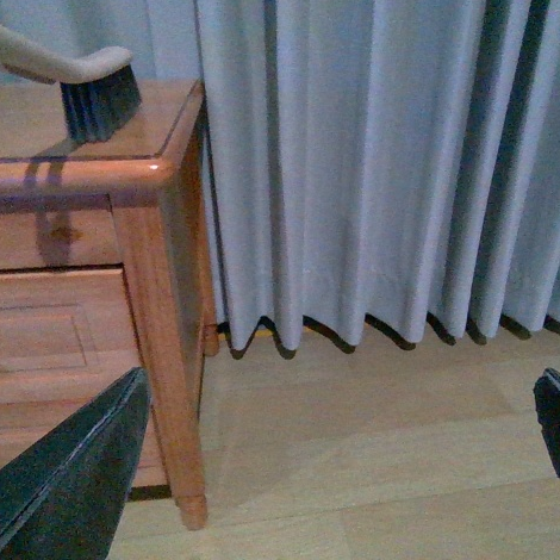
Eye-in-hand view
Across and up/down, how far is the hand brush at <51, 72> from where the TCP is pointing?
left: 7.8 inches, then up: 1.1 inches
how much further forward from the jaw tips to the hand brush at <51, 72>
12.4 inches
